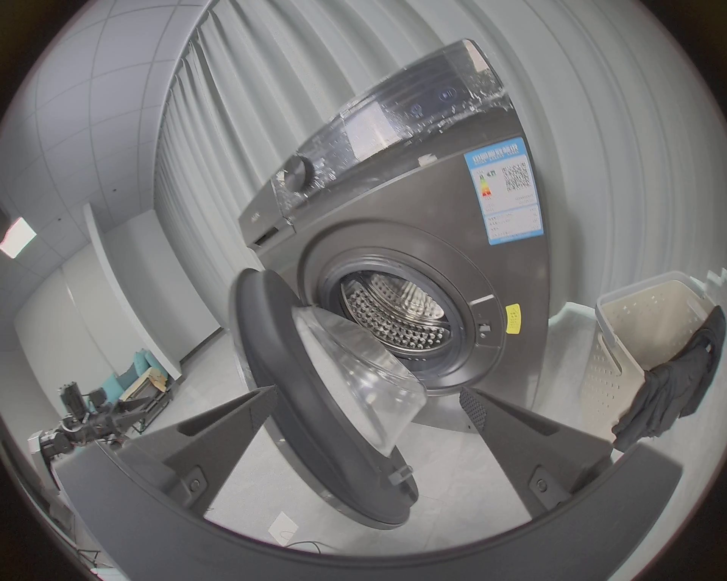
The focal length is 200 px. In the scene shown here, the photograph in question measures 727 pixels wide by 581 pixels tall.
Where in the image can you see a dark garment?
(674, 386)

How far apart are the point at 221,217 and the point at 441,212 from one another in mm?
1791

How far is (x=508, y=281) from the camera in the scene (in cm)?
22.0

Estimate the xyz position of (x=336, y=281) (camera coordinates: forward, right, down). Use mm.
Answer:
(385, -54, -17)

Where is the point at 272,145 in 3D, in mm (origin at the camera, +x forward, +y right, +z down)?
(820, -476, -749)

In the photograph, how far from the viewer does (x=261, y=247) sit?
0.455 m

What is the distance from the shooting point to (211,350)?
2.288 metres

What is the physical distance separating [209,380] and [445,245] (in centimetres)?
230.8

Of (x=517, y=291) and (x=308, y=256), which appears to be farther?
(x=308, y=256)

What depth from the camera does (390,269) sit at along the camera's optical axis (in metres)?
0.302

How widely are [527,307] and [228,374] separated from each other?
2076mm

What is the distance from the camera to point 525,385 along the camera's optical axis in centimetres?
28.4

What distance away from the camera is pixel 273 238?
0.407 m

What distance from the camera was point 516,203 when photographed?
0.172 meters

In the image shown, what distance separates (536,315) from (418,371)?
10.74 inches

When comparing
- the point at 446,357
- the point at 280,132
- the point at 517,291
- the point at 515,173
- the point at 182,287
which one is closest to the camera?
the point at 515,173

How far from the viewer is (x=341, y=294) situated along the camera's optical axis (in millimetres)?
472

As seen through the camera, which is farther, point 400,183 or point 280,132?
point 280,132
